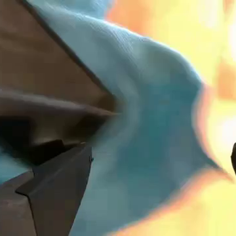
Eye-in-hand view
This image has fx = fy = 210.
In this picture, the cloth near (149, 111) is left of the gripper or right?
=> left
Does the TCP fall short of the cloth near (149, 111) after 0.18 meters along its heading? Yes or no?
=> no
